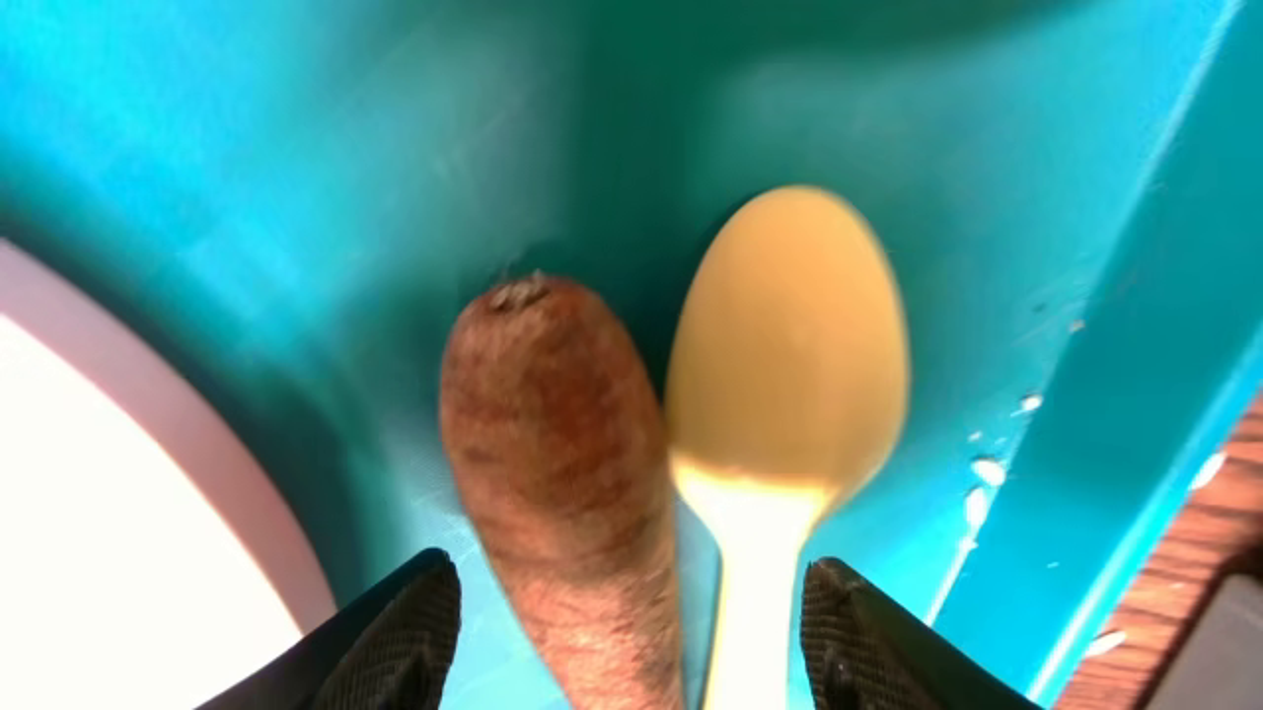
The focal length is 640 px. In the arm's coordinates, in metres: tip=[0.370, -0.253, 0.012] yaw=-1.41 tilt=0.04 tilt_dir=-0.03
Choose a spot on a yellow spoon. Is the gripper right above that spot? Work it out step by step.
Yellow spoon: pixel (786, 381)
Going straight down, the gripper lands at: (626, 583)
Error right in the picture ≈ 0.022 m
Error up in the picture ≈ 0.031 m
Picture right, in the arm's axes = (cos(yaw), sin(yaw)) = (cos(-1.41), sin(-1.41)) = (0.160, -0.987)
Picture up, in the arm's axes = (-sin(yaw), cos(yaw)) = (0.987, 0.160)
Move = error right × picture right + error up × picture up = 0.022 × (0.160, -0.987) + 0.031 × (0.987, 0.160) = (0.034, -0.017) m
New position = tip + move = (0.370, -0.253) + (0.034, -0.017) = (0.404, -0.270) m
Distance to move = √(0.034² + (-0.017)²) = 0.038 m
Lined up (within 0.02 m)? 0.038 ≥ 0.02, so no
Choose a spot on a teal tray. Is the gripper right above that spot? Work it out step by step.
Teal tray: pixel (291, 166)
Going straight down, the gripper lands at: (626, 583)
Error right in the picture ≈ -0.043 m
Error up in the picture ≈ 0.059 m
Picture right, in the arm's axes = (cos(yaw), sin(yaw)) = (cos(-1.41), sin(-1.41)) = (0.160, -0.987)
Picture up, in the arm's axes = (-sin(yaw), cos(yaw)) = (0.987, 0.160)
Move = error right × picture right + error up × picture up = -0.043 × (0.160, -0.987) + 0.059 × (0.987, 0.160) = (0.051, 0.052) m
New position = tip + move = (0.370, -0.253) + (0.051, 0.052) = (0.421, -0.201) m
Distance to move = √(0.051² + 0.052²) = 0.073 m
Lined up (within 0.02 m)? 0.073 ≥ 0.02, so no
